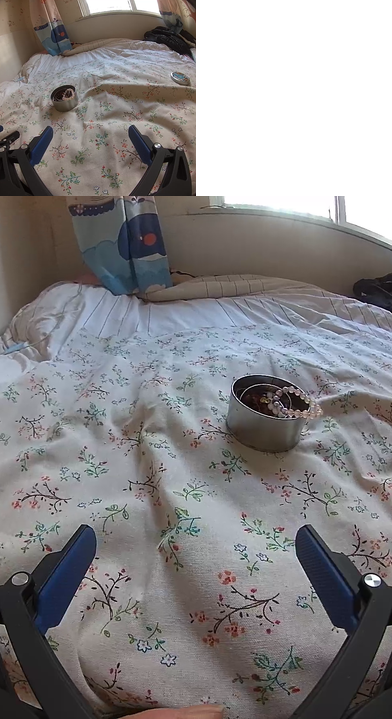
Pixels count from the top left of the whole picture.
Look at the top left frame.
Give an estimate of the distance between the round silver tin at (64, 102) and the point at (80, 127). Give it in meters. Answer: ~0.101m
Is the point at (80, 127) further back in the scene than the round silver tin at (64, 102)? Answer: no
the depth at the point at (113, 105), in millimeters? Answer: ~265mm
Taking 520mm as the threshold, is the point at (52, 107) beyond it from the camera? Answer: no
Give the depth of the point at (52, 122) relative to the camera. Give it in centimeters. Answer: ~26.7cm
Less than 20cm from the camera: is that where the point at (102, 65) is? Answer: no
